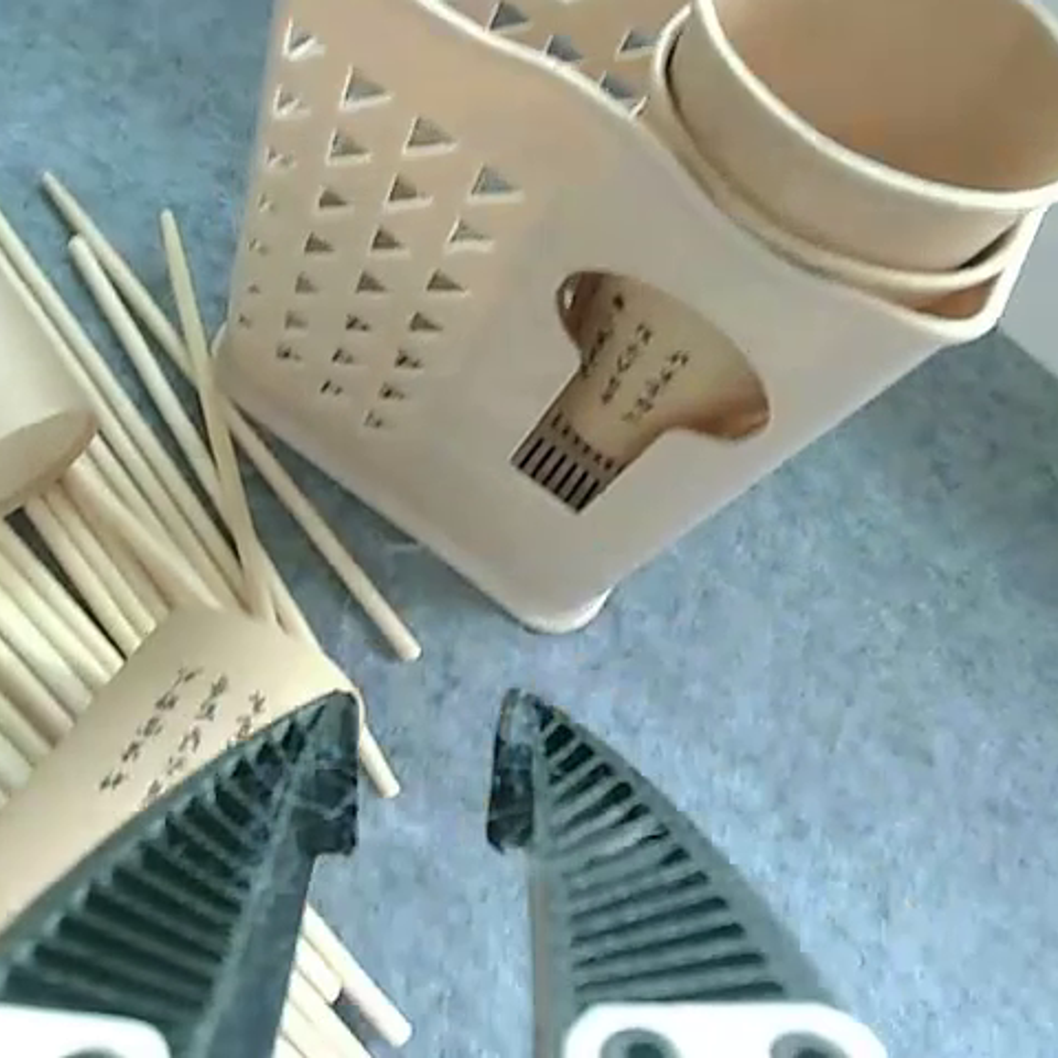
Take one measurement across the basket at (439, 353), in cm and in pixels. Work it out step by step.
Actual size: about 13.3 cm
Edges: (260, 116), (812, 437)
Size in pixels = sqrt((812 - 260)^2 + (437 - 116)^2) = 639 px
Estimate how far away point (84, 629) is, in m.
0.255
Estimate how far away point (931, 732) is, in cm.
32.4
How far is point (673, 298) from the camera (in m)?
0.191
